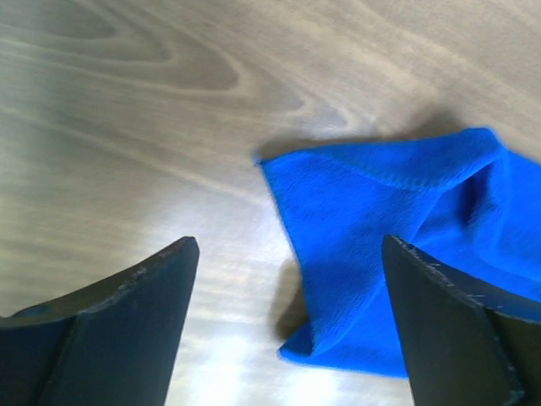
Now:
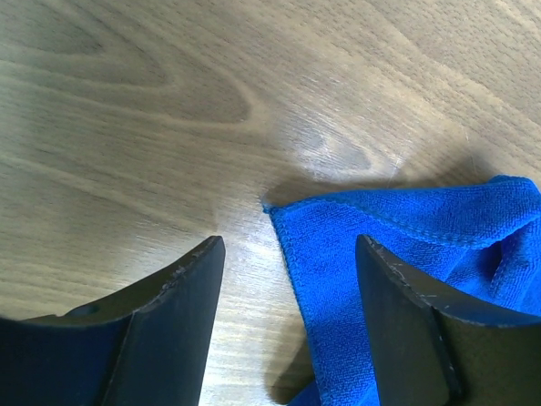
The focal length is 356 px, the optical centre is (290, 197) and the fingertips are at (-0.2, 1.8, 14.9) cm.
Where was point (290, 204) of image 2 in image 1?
[276, 158]
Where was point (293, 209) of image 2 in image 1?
[280, 162]
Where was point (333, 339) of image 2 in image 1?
[324, 278]
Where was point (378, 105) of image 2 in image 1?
[348, 69]
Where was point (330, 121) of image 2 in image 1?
[307, 85]
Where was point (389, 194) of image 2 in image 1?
[364, 148]
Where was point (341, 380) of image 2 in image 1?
[330, 310]
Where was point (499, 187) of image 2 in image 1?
[460, 136]
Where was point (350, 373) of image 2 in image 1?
[337, 305]
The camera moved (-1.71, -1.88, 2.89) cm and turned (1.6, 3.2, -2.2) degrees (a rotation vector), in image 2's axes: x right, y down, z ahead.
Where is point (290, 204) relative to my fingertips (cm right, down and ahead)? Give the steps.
Same point in image 1: (276, 158)
Lens distortion: small
Without the rotation = (276, 158) rotated by (-1.6, -3.2, 2.2) degrees = (257, 167)
Disparity in y = 167 − 204 = -37 px
Pixels from centre = 167 − 197 = -30 px
Depth = (focal length × move down − pixels from centre × move ahead) ÷ disparity = (356 × (-1.88) − (-30) × 2.89) ÷ (-37) = (-669.28 − (-86.7)) ÷ (-37) = -582.58 ÷ (-37) = 15.7 cm
Right of the camera = (x − centre x) × depth ÷ focal length = (290 − 290) × 15.7 ÷ 356 = 0.0 cm
Down from the camera = (y − centre y) × depth ÷ focal length = (204 − 197) × 15.7 ÷ 356 = 0.3 cm
Offset = (right, down, depth) − fingertips = (0.0, 0.3, 15.7) − (-0.2, 1.8, 14.9) = (0.2, -1.5, 0.8) cm
Between the fingers? no
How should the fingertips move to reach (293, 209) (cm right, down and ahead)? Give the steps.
Same point in image 1: (280, 162)
Lens distortion: small
Without the rotation = (280, 162) rotated by (-1.6, -3.2, 2.2) degrees = (261, 171)
Disparity in y = 171 − 209 = -38 px
Pixels from centre = 171 − 197 = -26 px
Depth = (focal length × move down − pixels from centre × move ahead) ÷ disparity = (356 × (-1.88) − (-26) × 2.89) ÷ (-38) = (-669.28 − (-75.14)) ÷ (-38) = -594.14 ÷ (-38) = 15.6 cm
Right of the camera = (x − centre x) × depth ÷ focal length = (293 − 290) × 15.6 ÷ 356 = 0.1 cm
Down from the camera = (y − centre y) × depth ÷ focal length = (209 − 197) × 15.6 ÷ 356 = 0.5 cm
Offset = (right, down, depth) − fingertips = (0.1, 0.5, 15.6) − (-0.2, 1.8, 14.9) = (0.3, -1.3, 0.7) cm
Between the fingers? maybe
